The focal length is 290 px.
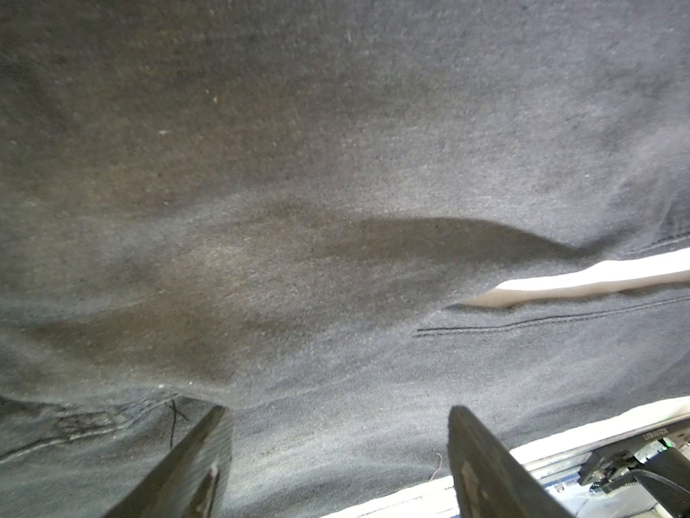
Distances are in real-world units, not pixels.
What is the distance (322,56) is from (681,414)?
59.8 centimetres

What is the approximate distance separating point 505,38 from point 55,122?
0.476ft

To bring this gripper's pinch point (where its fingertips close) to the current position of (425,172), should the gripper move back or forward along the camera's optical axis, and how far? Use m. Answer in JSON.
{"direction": "forward", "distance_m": 0.022}

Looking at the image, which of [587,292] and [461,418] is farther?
[587,292]

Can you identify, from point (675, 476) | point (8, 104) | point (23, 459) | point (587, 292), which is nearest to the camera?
point (8, 104)

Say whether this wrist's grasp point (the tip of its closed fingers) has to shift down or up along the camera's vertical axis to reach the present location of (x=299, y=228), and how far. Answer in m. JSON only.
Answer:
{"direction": "up", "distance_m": 0.062}

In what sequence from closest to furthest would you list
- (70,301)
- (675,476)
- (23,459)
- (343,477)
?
(70,301) < (23,459) < (343,477) < (675,476)

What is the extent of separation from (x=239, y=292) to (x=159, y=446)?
9.4 centimetres

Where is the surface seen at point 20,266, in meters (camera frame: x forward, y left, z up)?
(0.090, 0.102, -0.002)

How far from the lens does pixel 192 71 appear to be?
0.084 meters

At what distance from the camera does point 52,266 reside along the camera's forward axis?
9.3 cm

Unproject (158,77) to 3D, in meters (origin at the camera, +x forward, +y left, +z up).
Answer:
(0.083, 0.054, 0.049)

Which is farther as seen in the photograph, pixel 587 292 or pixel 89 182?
pixel 587 292

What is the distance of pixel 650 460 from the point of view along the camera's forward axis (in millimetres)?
381

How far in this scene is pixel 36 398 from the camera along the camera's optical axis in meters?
0.107

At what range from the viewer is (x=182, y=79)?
8.5 centimetres

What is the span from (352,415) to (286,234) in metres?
0.135

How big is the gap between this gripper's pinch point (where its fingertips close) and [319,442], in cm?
13.0

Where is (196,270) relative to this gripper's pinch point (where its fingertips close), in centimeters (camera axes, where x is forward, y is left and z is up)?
(1.7, 5.5, 4.6)

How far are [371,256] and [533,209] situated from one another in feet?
0.265

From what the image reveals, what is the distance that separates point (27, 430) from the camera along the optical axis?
117mm

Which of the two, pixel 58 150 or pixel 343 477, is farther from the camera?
pixel 343 477

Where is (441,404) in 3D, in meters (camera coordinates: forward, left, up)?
(0.218, -0.072, -0.102)

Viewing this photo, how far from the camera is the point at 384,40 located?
9.4 cm

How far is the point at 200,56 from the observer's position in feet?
0.274

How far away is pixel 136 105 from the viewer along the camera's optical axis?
0.084 m
